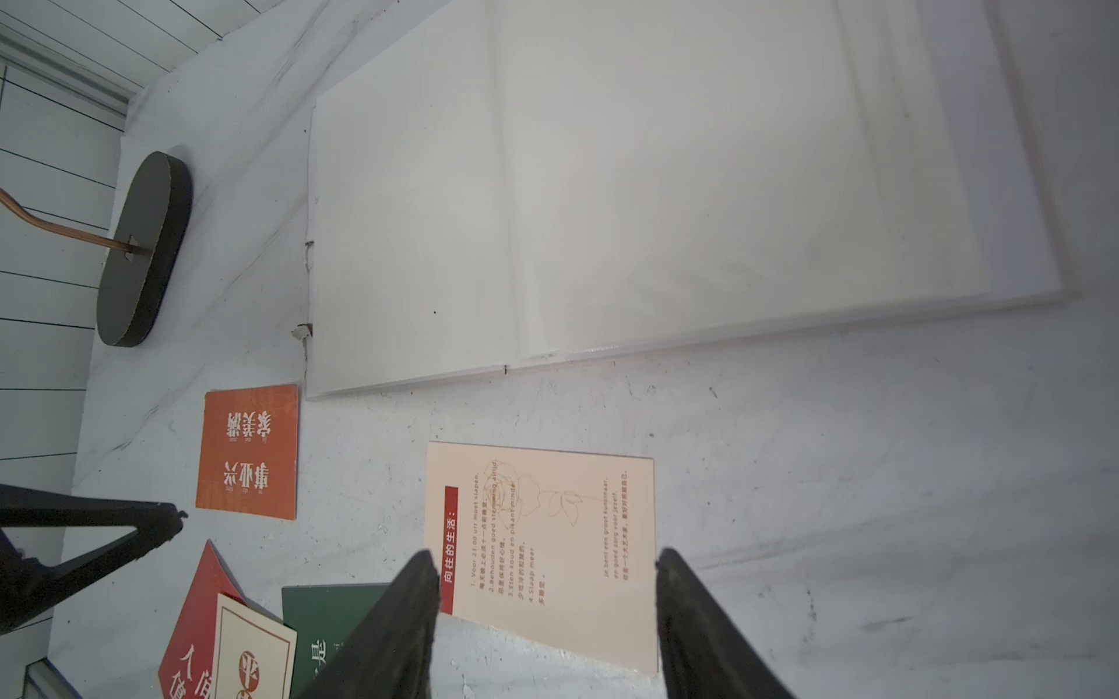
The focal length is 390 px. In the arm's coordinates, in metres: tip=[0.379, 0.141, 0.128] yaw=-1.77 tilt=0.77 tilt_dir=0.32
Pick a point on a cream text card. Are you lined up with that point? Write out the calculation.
Cream text card: at (545, 544)
Where the gripper would land if lowered straight down: (642, 500)
Offset right in the image ≈ -0.054 m
Offset up in the image ≈ -0.026 m
Image right, in the arm's axes = (cos(yaw), sin(yaw)) = (cos(-1.77), sin(-1.77)) = (-0.198, -0.980)
Image up, in the arm's axes = (-sin(yaw), cos(yaw)) = (0.980, -0.198)
Move = offset right · image right + offset up · image up = -0.054 · (-0.198, -0.980) + (-0.026) · (0.980, -0.198) = (-0.015, 0.058) m
New position = tip + move = (0.379, 0.141) + (-0.015, 0.058) = (0.364, 0.199) m
Length of the move = √((-0.015)² + 0.058²) = 0.060 m
Lined up (within 0.02 m)? 0.060 ≥ 0.02, so no
